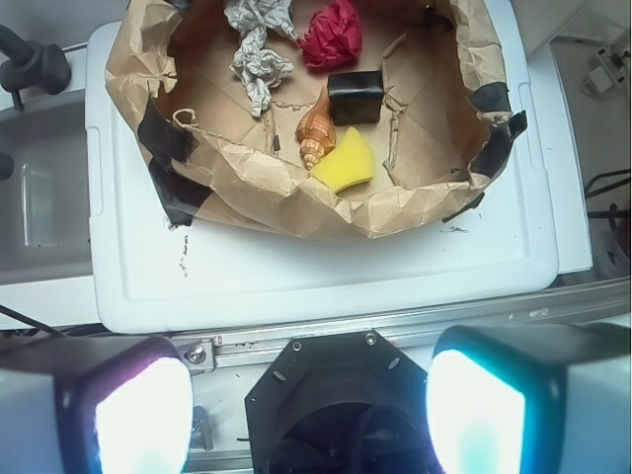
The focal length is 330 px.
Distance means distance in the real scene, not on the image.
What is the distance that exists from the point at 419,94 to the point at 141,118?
22.9cm

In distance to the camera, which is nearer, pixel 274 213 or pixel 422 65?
pixel 274 213

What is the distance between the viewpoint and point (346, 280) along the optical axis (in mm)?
282

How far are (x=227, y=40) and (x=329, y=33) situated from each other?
9.8 cm

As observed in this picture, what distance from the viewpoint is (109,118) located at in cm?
29.6

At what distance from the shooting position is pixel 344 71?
11.34 inches

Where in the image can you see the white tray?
[326,286]

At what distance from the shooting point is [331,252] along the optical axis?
0.284 meters

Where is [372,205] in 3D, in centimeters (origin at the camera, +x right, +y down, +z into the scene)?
(4.0, -2.0, 18.1)

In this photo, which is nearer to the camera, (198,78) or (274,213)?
(274,213)

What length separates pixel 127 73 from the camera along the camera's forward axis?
0.198 m

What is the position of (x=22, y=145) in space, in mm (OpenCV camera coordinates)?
(-287, -99, 311)

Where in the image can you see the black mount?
(336, 416)

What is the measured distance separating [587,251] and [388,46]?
260mm

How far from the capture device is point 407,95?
28.4 centimetres

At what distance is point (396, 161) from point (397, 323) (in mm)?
141

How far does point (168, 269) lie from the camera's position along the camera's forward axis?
28.6 cm

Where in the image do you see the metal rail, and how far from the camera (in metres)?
(395, 331), 0.281 metres

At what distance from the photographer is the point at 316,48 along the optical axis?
267mm
